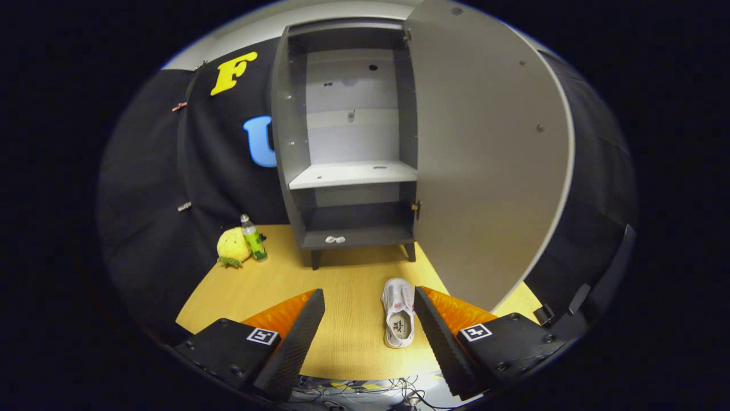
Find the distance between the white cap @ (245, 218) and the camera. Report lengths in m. Approximately 0.54 meters
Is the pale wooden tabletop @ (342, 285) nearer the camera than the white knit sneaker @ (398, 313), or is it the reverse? The white knit sneaker
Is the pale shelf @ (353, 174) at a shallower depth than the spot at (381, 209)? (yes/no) Yes
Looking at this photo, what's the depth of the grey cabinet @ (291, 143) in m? Approximately 0.45 meters
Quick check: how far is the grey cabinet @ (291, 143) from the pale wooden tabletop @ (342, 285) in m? Approximately 0.49 meters
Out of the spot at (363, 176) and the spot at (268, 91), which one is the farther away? The spot at (268, 91)
